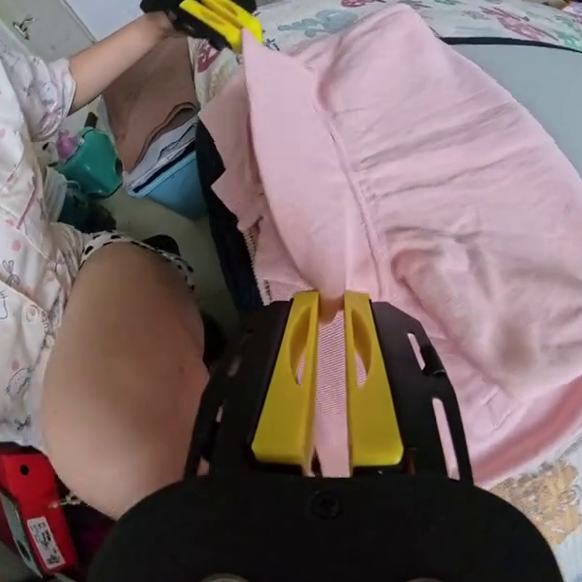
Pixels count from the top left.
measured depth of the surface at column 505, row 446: 187 mm
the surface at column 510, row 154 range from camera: 219 mm
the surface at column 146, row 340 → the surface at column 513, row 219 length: 419 mm
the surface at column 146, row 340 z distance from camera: 279 mm
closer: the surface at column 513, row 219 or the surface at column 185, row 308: the surface at column 513, row 219
